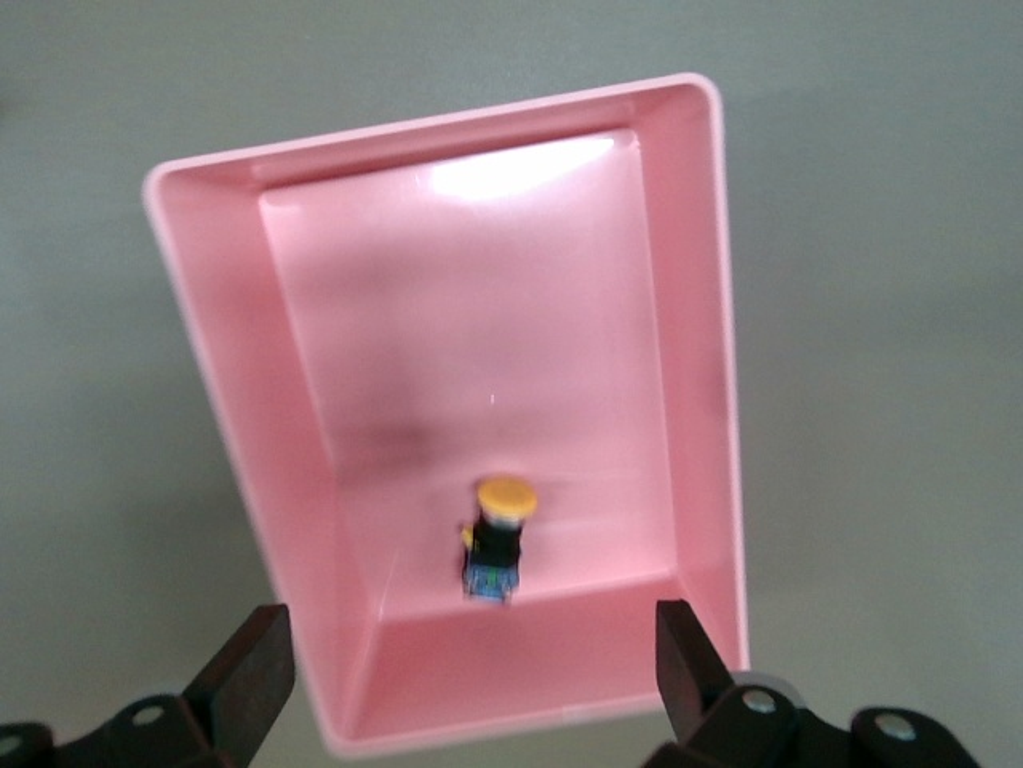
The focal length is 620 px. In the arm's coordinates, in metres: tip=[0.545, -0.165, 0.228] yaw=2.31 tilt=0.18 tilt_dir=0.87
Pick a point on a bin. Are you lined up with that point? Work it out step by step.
Bin: pixel (702, 352)
Going straight down, the gripper lands at: (485, 371)
Offset right in the image: about 0.114 m
Offset up in the image: about 0.026 m
Image right, in the arm's axes = (cos(yaw), sin(yaw)) = (cos(2.31), sin(2.31)) = (-0.674, 0.739)
Image up, in the arm's axes = (-sin(yaw), cos(yaw)) = (-0.739, -0.674)
Move = offset right * image right + offset up * image up = 0.114 * (-0.674, 0.739) + 0.026 * (-0.739, -0.674) = (-0.096, 0.067) m
Target = tip + move = (0.545, -0.165) + (-0.096, 0.067) = (0.449, -0.098) m
Length of the move = sqrt((-0.096)^2 + 0.067^2) = 0.117 m
Lined up (within 0.02 m)? 0.117 >= 0.02, so no
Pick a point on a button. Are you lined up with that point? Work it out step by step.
Button: pixel (497, 538)
Going straight down, the gripper lands at: (485, 371)
Offset right in the image: about 0.006 m
Offset up in the image: about -0.107 m
Image right, in the arm's axes = (cos(yaw), sin(yaw)) = (cos(2.31), sin(2.31)) = (-0.674, 0.739)
Image up, in the arm's axes = (-sin(yaw), cos(yaw)) = (-0.739, -0.674)
Move = offset right * image right + offset up * image up = 0.006 * (-0.674, 0.739) + (-0.107) * (-0.739, -0.674) = (0.075, 0.077) m
Target = tip + move = (0.545, -0.165) + (0.075, 0.077) = (0.620, -0.088) m
Length of the move = sqrt(0.075^2 + 0.077^2) = 0.107 m
Lined up (within 0.02 m)? 0.107 >= 0.02, so no
